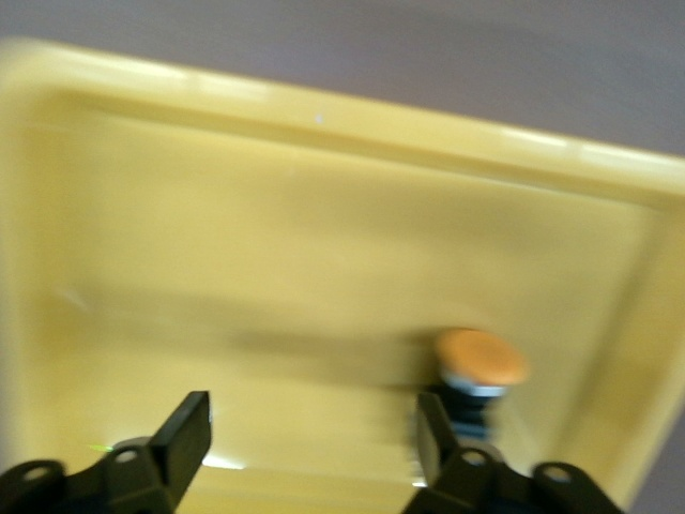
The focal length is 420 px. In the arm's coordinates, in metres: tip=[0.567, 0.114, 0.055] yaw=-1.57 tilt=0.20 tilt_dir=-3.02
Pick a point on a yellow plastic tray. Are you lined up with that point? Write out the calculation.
Yellow plastic tray: at (268, 245)
Where the gripper would land: (320, 343)
Offset right in the image ≈ -0.023 m
Offset up in the image ≈ 0.054 m
Image right, in the arm's axes = (cos(yaw), sin(yaw)) = (cos(-1.57), sin(-1.57)) = (0.001, -1.000)
Image up, in the arm's axes = (-sin(yaw), cos(yaw)) = (1.000, 0.001)
Move = offset right × image right + offset up × image up = -0.023 × (0.001, -1.000) + 0.054 × (1.000, 0.001) = (0.054, 0.023) m
Goal = tip + move = (0.567, 0.114) + (0.054, 0.023) = (0.621, 0.137) m
Length of the move = √(0.054² + 0.023²) = 0.059 m
Lined up (within 0.02 m)? 0.059 ≥ 0.02, so no
